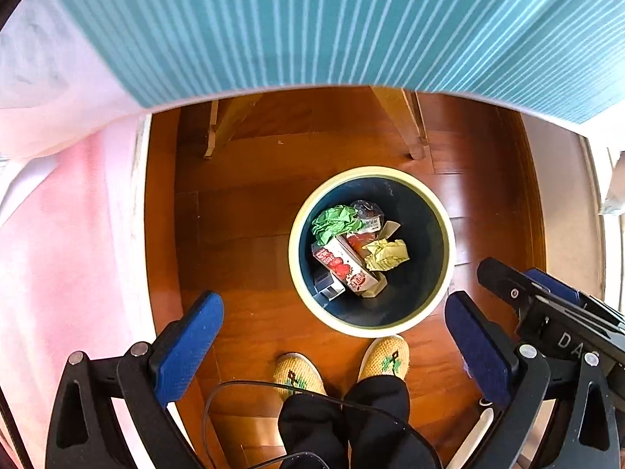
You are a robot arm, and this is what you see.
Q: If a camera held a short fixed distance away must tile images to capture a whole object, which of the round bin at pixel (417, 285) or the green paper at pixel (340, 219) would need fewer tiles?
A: the green paper
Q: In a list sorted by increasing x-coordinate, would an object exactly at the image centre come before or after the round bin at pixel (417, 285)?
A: before
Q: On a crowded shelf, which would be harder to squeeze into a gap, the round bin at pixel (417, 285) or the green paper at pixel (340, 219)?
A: the round bin
